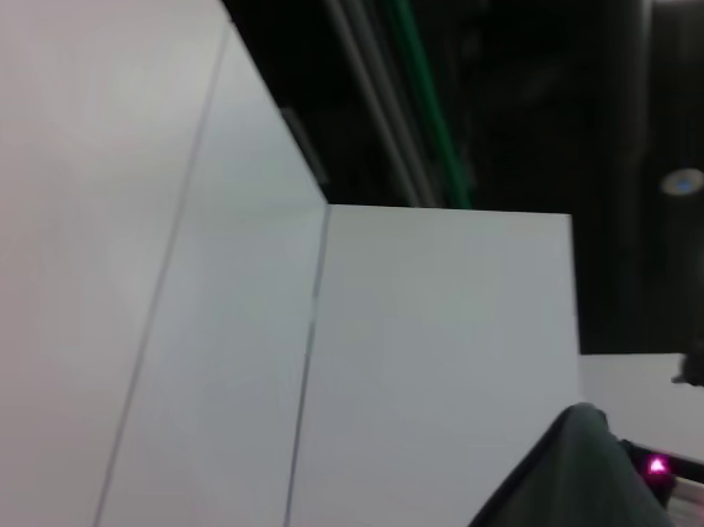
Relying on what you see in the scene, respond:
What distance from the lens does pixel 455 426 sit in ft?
3.352

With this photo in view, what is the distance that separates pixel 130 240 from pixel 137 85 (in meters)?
0.148

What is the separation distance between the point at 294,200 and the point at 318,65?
1847 mm

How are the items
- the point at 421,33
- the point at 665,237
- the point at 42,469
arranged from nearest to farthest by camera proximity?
1. the point at 42,469
2. the point at 421,33
3. the point at 665,237

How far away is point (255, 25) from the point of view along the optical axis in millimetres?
2693

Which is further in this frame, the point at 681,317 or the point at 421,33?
the point at 681,317

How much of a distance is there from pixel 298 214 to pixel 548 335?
0.400 metres

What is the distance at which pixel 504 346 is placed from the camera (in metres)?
1.078

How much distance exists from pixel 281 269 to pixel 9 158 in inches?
20.64

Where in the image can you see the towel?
(577, 491)

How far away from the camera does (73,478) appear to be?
57.6cm

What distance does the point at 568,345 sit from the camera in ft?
3.510

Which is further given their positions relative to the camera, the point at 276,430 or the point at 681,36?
the point at 681,36

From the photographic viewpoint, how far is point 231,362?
853mm

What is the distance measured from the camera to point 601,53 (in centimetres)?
292.1

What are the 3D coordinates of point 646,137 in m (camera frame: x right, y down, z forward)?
(1.286, -0.553, 3.315)

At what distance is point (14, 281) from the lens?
1.728 ft

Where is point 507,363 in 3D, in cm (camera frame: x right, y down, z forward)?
(21.9, 14.2, 106.4)
